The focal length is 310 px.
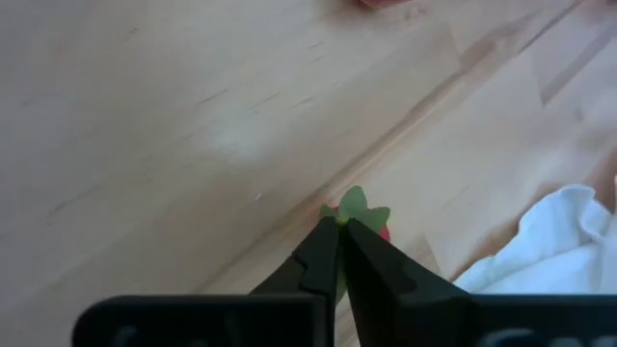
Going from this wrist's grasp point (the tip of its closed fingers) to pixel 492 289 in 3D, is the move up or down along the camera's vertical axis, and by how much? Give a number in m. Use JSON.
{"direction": "down", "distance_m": 0.047}

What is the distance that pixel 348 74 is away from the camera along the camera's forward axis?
127 mm

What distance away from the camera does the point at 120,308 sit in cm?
3.5

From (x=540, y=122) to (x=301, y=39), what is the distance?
17.2 centimetres

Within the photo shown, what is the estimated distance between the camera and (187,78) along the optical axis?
9.9cm

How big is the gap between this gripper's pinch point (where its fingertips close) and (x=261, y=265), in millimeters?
34

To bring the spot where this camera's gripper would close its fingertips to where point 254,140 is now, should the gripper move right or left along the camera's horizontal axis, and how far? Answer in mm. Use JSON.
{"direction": "left", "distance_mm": 31}

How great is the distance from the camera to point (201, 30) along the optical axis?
0.100 m

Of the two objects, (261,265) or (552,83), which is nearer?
(261,265)

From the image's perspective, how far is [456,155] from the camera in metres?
0.165

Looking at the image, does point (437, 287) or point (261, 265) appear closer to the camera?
point (437, 287)

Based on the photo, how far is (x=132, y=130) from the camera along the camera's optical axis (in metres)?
0.094

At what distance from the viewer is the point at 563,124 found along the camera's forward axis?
0.691ft

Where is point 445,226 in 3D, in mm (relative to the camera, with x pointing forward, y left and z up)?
(167, -72, -27)

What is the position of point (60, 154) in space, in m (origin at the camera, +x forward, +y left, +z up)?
(0.087, 0.071, 0.006)

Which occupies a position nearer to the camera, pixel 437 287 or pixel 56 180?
pixel 437 287

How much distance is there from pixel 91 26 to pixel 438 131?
5.69 inches

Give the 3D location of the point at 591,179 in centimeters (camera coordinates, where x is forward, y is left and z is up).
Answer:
(23.7, -21.5, -0.3)

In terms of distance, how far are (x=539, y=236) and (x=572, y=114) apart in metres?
0.089

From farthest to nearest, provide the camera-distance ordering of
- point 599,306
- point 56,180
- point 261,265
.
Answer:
point 261,265 → point 56,180 → point 599,306

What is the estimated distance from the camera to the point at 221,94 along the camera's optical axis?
10.5 centimetres

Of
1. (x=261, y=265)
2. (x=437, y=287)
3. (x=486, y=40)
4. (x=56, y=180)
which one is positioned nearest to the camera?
(x=437, y=287)

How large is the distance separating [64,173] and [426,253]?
156mm

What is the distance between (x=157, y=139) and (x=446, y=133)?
5.23 inches

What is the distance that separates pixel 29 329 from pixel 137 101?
2.84 inches

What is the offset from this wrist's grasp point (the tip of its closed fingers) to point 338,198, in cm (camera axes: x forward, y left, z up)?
(2.3, -0.2, 1.0)

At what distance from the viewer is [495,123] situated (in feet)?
0.579
